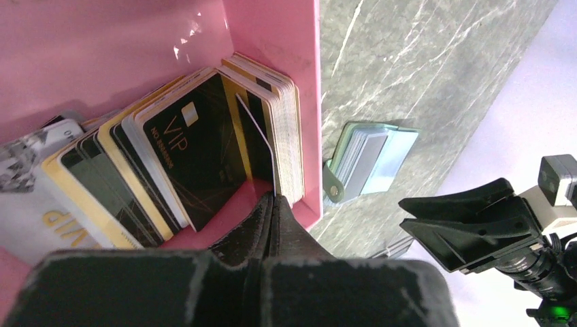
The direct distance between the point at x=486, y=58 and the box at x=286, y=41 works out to 491 millimeters.
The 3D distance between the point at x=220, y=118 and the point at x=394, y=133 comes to 251 millimeters.
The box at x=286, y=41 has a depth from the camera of 132 millimeters.
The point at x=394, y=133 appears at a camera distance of 357 millimeters.
